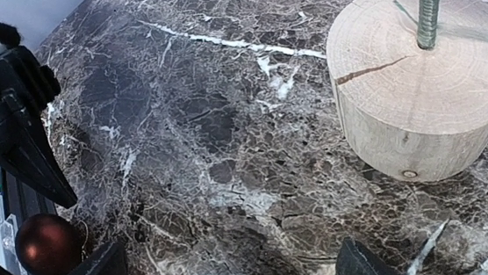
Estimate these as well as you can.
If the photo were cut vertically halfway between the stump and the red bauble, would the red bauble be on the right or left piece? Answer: left
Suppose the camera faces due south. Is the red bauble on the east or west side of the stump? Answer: east
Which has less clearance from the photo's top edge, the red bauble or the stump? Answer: the stump
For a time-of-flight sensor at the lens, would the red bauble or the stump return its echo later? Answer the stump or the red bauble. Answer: the red bauble
